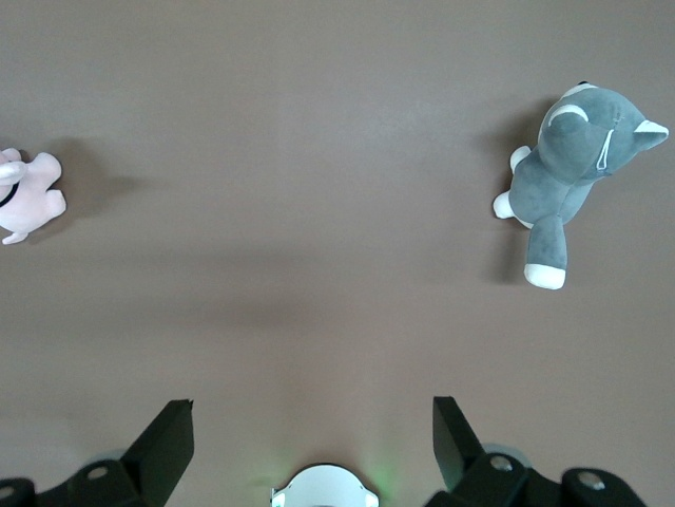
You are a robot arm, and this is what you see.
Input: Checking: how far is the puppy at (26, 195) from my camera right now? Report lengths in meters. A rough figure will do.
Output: 0.57 m
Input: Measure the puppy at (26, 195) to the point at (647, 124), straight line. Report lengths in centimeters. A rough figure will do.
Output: 81 cm
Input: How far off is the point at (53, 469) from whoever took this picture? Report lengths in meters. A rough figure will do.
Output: 0.72 m
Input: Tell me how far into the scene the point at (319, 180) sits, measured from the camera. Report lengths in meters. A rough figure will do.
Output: 0.63 m
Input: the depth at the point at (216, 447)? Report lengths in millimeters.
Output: 712 mm
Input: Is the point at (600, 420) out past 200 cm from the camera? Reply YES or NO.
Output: NO
